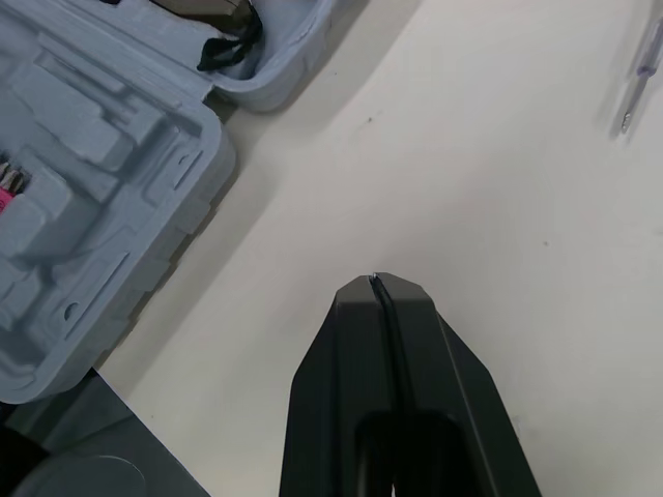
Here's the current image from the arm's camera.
The z-distance from the camera to the spot at (222, 90) is 14.9 cm.
The spot at (214, 313) is at a depth of 14.7 cm.
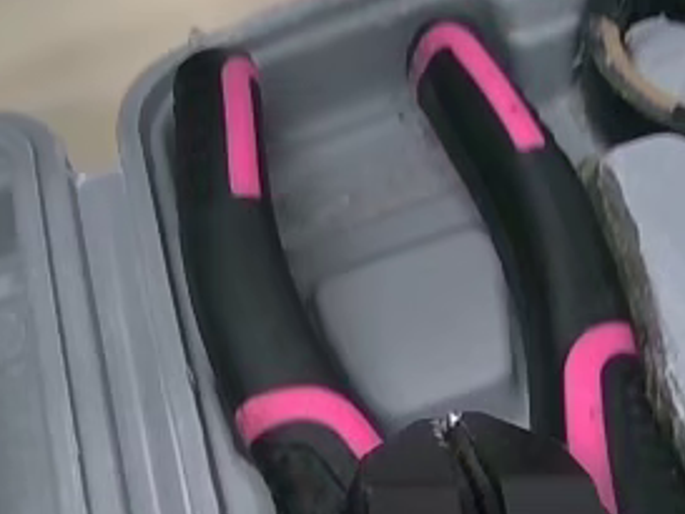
The z-distance from the camera to the spot at (513, 184) is 13.5 cm.
The spot at (543, 297) is at a depth of 12.4 cm.
